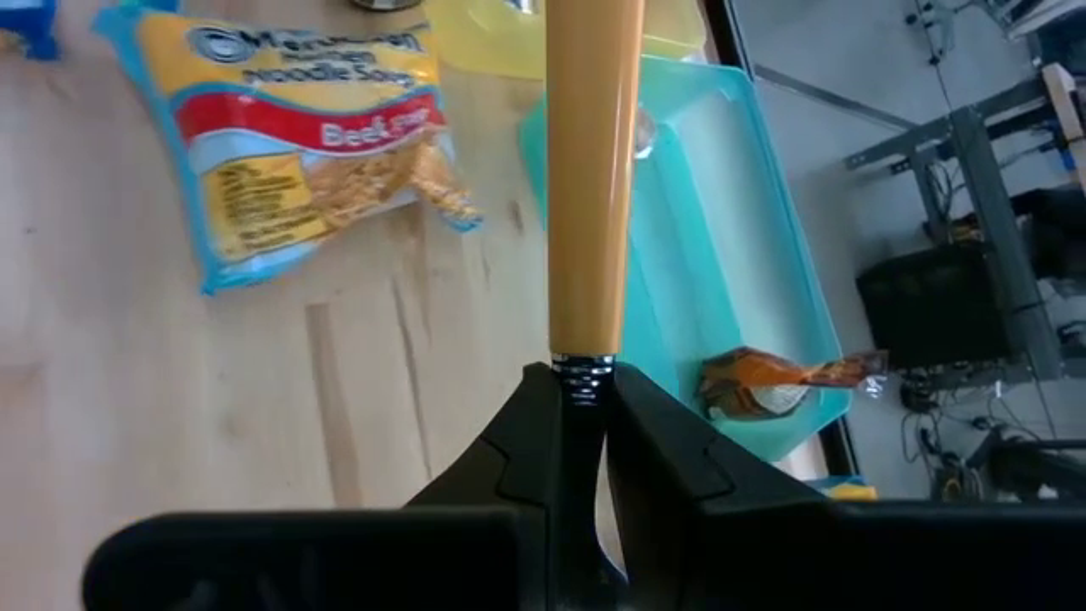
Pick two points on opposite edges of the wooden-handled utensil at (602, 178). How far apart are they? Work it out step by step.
Real span ≈ 1.5 cm
Edge pixels: (548, 178), (632, 178)
Span in pixels = 632 − 548 = 84 px
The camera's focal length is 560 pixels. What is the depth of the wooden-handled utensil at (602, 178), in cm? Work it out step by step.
Depth = focal length × real span / span in pixels = 560 × 1.5 / 84 = 10.0 cm
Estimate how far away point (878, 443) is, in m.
2.40
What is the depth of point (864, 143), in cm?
310.8
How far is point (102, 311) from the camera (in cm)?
20.1
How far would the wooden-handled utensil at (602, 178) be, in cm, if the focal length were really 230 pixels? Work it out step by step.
Depth = focal length × real span / span in pixels = 230 × 1.5 / 84 = 4.1 cm
